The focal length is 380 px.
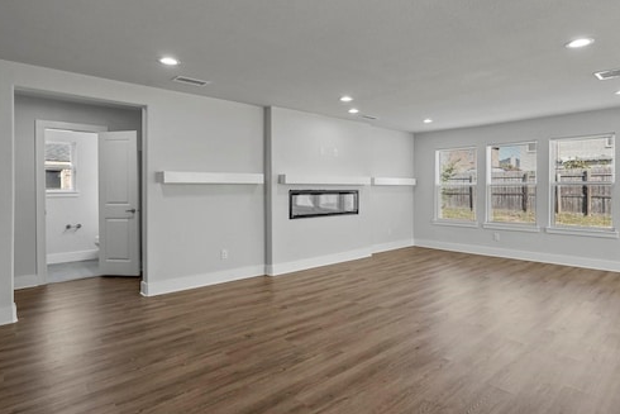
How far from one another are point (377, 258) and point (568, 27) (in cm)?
489

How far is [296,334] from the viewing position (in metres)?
3.41

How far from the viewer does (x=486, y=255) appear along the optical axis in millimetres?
7109

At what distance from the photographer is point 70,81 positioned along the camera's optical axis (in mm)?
4163

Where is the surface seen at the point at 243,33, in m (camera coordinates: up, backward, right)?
(1.37, -2.99, -0.52)

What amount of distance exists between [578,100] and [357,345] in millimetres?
4635

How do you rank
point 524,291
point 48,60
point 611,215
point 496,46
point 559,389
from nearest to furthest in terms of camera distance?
point 559,389
point 496,46
point 48,60
point 524,291
point 611,215

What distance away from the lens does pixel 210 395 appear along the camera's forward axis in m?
2.49

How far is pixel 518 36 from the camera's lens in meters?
2.87

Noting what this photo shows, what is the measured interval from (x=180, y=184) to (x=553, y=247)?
6029mm

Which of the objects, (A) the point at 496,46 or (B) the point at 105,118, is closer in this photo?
(A) the point at 496,46

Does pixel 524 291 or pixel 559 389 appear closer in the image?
pixel 559 389

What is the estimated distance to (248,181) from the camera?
215 inches

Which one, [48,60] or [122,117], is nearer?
[48,60]

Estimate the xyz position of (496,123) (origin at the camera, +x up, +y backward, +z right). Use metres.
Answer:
(1.58, -6.86, 3.52)

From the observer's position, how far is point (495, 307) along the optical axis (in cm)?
402

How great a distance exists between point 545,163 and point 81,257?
8.41 metres

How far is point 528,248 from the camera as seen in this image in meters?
6.59

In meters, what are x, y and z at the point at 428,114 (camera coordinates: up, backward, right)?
(1.54, -6.13, 1.97)

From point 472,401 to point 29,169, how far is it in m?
5.83

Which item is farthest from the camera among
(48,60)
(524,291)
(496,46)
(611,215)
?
(611,215)

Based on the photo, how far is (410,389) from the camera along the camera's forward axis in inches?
96.5

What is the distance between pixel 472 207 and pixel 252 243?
455 centimetres
